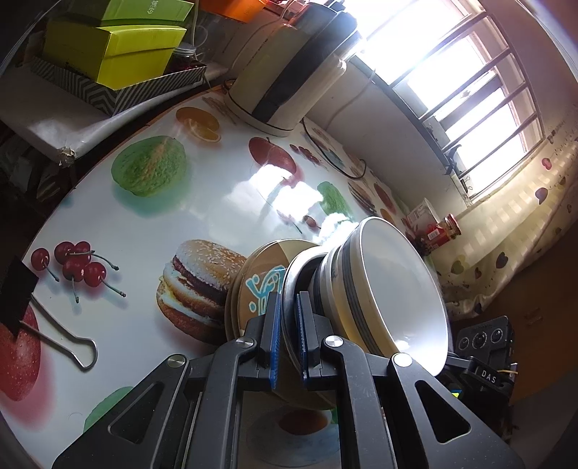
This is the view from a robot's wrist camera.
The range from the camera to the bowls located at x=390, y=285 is 0.15 metres.
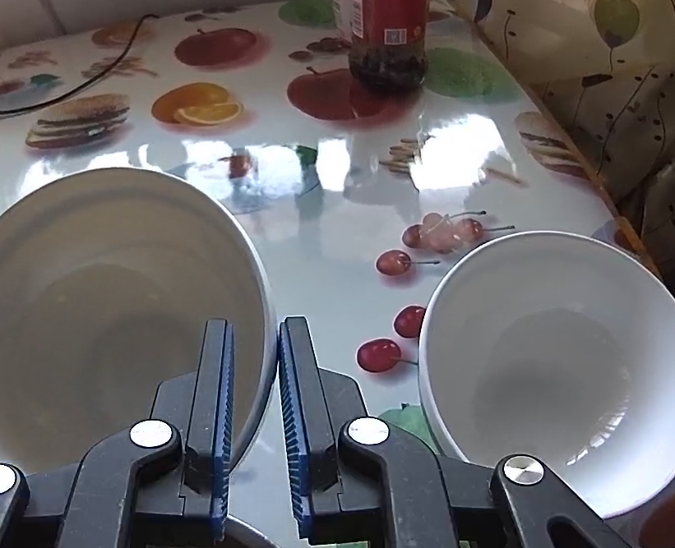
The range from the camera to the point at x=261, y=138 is 0.35 metres.
